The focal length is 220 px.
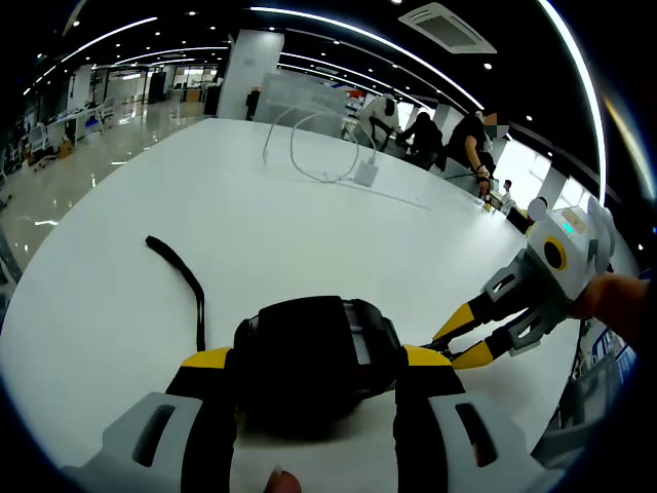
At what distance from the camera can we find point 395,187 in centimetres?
58.9

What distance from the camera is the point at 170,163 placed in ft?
1.099

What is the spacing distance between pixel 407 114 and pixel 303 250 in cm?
702.9

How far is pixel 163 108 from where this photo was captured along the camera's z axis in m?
2.977

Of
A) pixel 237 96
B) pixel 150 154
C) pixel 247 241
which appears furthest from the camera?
pixel 237 96

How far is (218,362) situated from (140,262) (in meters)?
0.165

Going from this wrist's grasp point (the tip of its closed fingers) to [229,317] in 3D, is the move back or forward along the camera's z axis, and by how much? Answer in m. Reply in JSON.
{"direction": "forward", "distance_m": 0.045}

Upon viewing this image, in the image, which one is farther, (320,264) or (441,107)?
(441,107)

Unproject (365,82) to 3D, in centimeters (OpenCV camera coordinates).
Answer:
(125.2, -496.0, 494.4)

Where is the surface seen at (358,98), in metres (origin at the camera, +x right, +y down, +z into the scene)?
(1.006, -4.362, 5.072)

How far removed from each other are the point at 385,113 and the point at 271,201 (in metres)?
2.681

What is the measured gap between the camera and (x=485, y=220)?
2.563ft

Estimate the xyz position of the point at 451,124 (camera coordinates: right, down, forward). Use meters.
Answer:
(3.591, -3.536, 4.595)

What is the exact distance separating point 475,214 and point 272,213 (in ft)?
3.008

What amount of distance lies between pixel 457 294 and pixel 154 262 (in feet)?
1.280

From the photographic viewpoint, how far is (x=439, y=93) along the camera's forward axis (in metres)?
4.135

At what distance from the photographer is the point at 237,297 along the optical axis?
0.585 ft

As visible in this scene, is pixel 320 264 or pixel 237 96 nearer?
pixel 320 264

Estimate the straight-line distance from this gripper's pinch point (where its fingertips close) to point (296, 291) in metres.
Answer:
0.096

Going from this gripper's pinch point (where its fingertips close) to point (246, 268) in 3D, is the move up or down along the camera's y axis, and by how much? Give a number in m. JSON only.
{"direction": "up", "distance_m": 0.040}

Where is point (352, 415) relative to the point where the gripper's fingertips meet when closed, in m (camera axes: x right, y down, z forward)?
(0.018, 0.064, 0.011)

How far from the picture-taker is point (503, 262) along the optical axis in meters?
0.472

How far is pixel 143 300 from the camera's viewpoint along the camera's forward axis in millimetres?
137

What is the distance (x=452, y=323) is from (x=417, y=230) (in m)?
0.261

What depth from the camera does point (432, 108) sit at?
5.037 meters

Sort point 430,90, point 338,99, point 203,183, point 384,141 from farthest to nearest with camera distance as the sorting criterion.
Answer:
point 430,90 → point 384,141 → point 338,99 → point 203,183

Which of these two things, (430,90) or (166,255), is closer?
(166,255)
